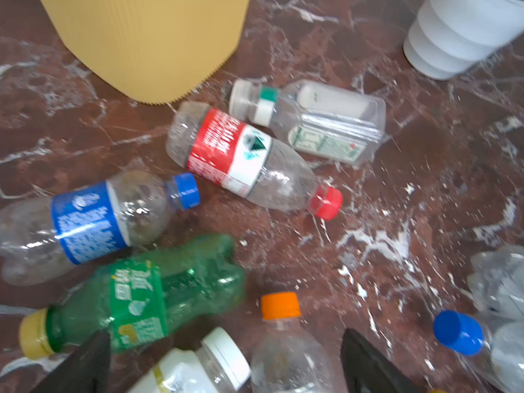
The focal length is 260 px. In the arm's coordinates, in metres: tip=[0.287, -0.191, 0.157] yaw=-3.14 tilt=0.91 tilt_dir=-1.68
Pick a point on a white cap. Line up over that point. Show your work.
White cap: at (219, 342)
Going straight down, the gripper lands at: (198, 336)
Error right in the picture ≈ 0.014 m
Error up in the picture ≈ -0.003 m
Picture right, in the arm's axes = (cos(yaw), sin(yaw)) = (cos(-3.14), sin(-3.14)) = (-1.000, -0.002)
Picture up, in the arm's axes = (-sin(yaw), cos(yaw)) = (0.002, -1.000)
Move = error right × picture right + error up × picture up = 0.014 × (-1.000, -0.002) + (-0.003) × (0.002, -1.000) = (-0.014, 0.003) m
New position = tip + move = (0.287, -0.191) + (-0.014, 0.003) = (0.273, -0.188) m
Distance to move = √((-0.014)² + 0.003²) = 0.014 m
Lined up already (within 0.02 m)? 0.014 < 0.02, so yes
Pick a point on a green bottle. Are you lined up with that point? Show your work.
Green bottle: at (145, 294)
Going straight down, the gripper lands at: (198, 336)
Error right in the picture ≈ -0.041 m
Error up in the picture ≈ 0.026 m
Picture right, in the arm's axes = (cos(yaw), sin(yaw)) = (cos(-3.14), sin(-3.14)) = (-1.000, -0.002)
Picture up, in the arm's axes = (-sin(yaw), cos(yaw)) = (0.002, -1.000)
Move = error right × picture right + error up × picture up = -0.041 × (-1.000, -0.002) + 0.026 × (0.002, -1.000) = (0.041, -0.026) m
New position = tip + move = (0.287, -0.191) + (0.041, -0.026) = (0.328, -0.217) m
Distance to move = √(0.041² + (-0.026)²) = 0.049 m
Lined up (within 0.02 m)? 0.049 ≥ 0.02, so no
